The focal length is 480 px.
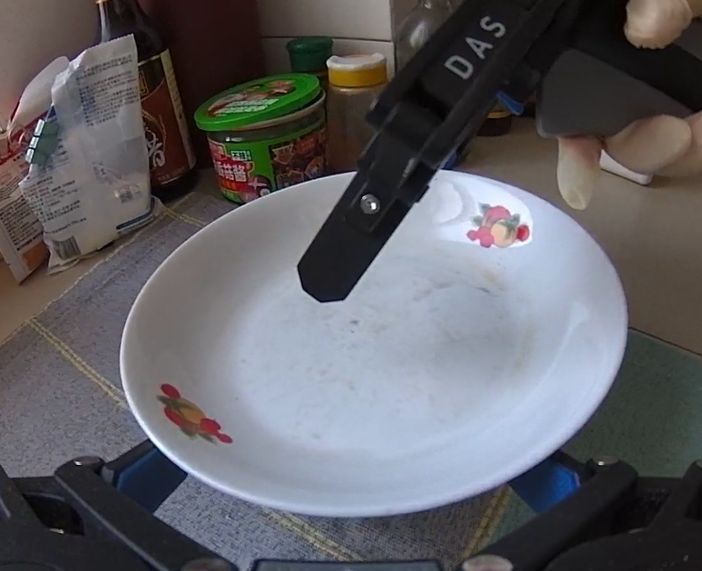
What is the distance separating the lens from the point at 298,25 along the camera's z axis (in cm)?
41.6

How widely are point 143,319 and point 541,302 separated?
5.63 inches

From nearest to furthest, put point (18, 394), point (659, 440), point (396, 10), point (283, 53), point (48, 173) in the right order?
point (659, 440) → point (18, 394) → point (48, 173) → point (396, 10) → point (283, 53)

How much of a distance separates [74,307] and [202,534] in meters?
0.20

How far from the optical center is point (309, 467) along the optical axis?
12.8 centimetres

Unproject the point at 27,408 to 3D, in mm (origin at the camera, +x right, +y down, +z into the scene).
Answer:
(-193, 70, 231)

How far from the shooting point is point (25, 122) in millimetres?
312

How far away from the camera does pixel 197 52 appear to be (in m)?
0.37

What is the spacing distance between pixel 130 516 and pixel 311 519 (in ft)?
0.41

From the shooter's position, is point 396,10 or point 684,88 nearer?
point 684,88

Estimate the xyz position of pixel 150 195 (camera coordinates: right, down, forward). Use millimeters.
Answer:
(-159, -73, 355)

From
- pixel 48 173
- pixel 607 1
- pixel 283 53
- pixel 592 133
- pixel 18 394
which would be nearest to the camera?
pixel 607 1

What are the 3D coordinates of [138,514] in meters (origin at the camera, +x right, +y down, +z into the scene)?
(-0.038, 0.040, 0.072)

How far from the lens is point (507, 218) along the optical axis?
193 mm

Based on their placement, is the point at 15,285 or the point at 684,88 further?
the point at 15,285

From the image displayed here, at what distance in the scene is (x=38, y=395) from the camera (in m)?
0.24

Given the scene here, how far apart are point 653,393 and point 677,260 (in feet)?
0.46

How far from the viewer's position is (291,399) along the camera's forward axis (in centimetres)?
15.4

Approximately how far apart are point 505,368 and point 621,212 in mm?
267

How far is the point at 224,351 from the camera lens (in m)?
0.17

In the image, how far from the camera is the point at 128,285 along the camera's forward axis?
312 mm

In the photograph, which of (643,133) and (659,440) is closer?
(643,133)

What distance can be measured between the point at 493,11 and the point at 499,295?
0.11 metres
